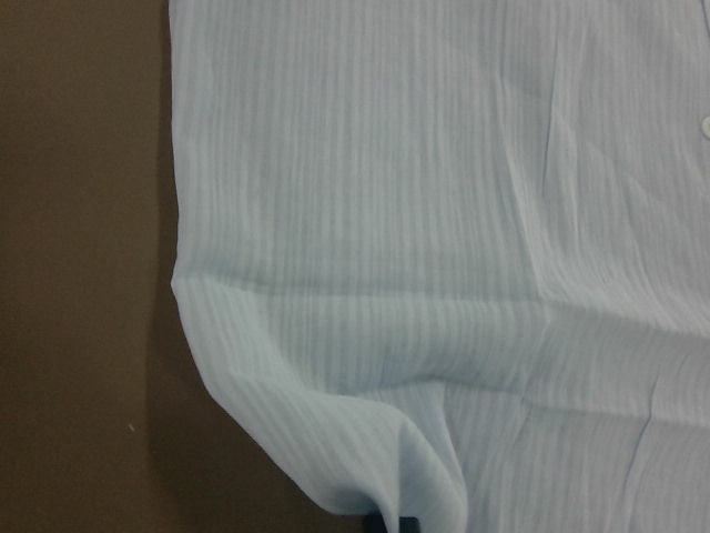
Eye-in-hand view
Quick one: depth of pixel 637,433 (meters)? 0.216 m
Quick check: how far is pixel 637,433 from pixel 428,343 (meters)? 0.098 m
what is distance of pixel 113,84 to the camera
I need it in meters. 0.204 m
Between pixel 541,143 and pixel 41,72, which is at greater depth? pixel 541,143
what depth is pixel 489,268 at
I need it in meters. 0.217 m
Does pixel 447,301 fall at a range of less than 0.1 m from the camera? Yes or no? no
